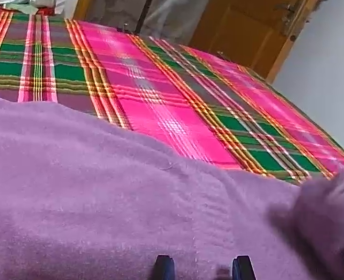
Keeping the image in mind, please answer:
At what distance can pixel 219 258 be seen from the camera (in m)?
0.139

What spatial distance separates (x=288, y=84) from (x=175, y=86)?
1.139 meters

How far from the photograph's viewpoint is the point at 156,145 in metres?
0.213

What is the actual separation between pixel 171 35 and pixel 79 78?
1.851 m

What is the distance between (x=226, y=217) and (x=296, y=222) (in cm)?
5.8

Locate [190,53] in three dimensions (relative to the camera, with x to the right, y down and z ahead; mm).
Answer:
(39, -193, 638)

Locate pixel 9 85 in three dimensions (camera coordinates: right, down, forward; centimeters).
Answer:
(-16.2, -5.9, 26.1)

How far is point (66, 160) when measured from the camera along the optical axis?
0.158 m

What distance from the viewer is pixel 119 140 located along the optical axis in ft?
0.648

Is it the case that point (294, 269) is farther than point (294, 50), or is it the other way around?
point (294, 50)

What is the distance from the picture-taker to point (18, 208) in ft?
0.406

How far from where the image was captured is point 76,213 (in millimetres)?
134

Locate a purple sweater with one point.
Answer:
(40,218)

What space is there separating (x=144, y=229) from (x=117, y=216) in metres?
0.015

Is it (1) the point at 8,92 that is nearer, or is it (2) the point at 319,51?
(1) the point at 8,92

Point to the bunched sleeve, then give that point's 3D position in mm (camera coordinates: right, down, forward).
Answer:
(342,222), at (108, 49, 159)

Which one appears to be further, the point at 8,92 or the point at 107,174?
the point at 8,92

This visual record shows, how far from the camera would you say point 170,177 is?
0.174 m

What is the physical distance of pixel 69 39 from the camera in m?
0.442
